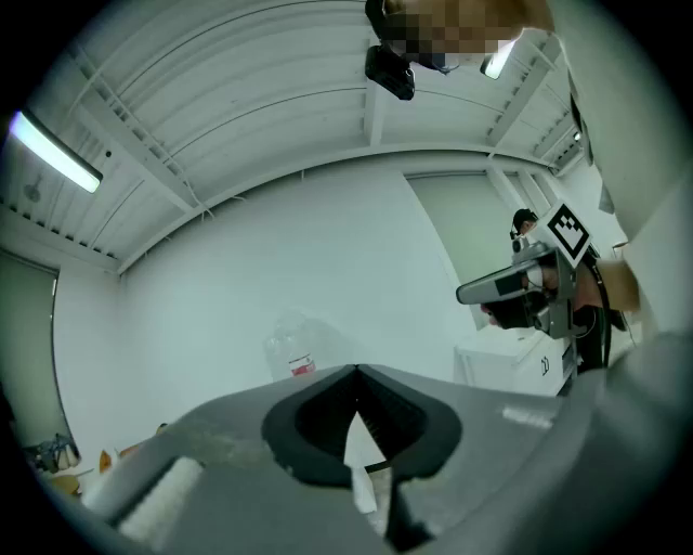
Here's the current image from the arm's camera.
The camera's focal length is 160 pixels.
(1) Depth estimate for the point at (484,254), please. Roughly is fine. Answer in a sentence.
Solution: In camera coordinates, the point at (484,254) has a depth of 48 inches.
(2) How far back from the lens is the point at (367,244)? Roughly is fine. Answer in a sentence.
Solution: In this image, the depth of the point at (367,244) is roughly 46 inches.
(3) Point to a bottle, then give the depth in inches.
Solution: (295,352), 31 inches
